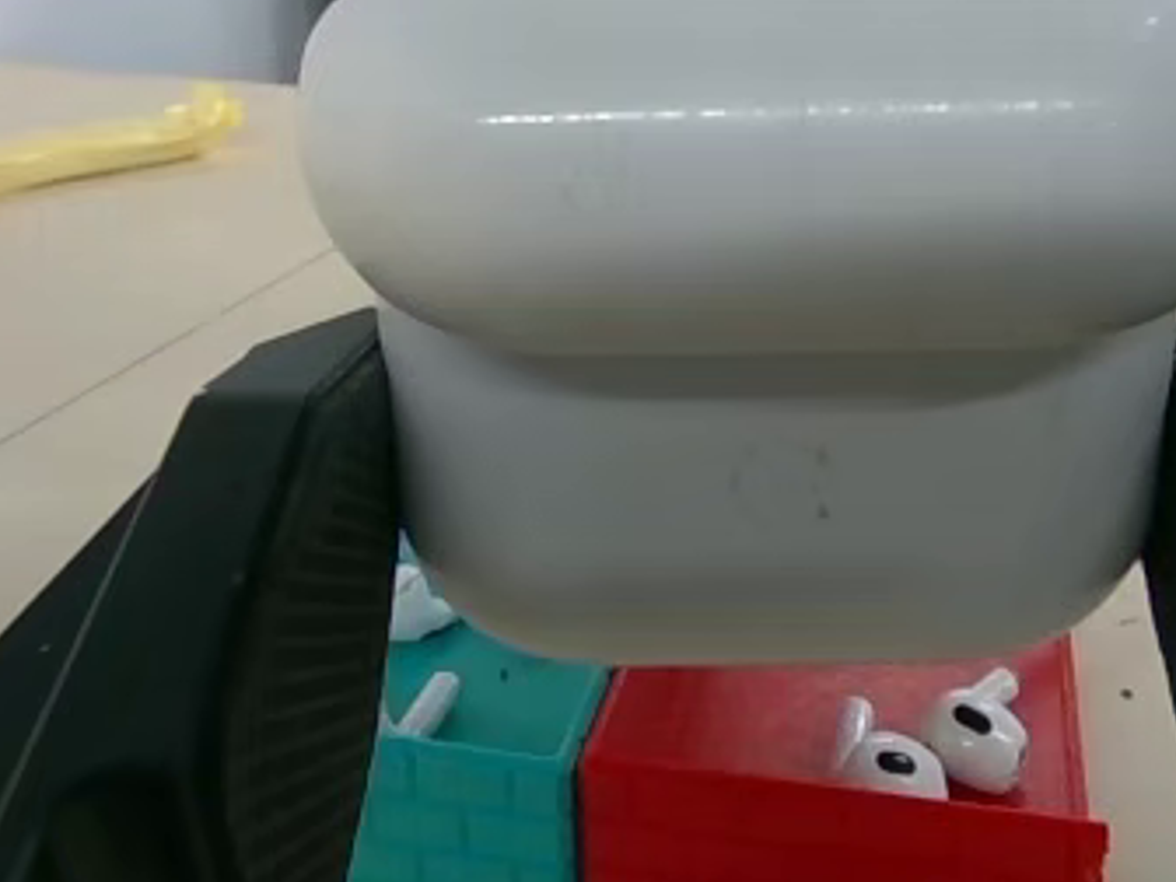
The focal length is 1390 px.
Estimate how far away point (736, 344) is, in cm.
7.8
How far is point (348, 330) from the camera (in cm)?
9.1
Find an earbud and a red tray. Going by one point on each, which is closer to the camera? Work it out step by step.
Earbud: at (974, 736), depth ≈ 23.0 cm
Red tray: at (733, 862), depth ≈ 20.8 cm
Depths: 20.8 < 23.0
Closer: red tray
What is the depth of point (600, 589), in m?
0.088
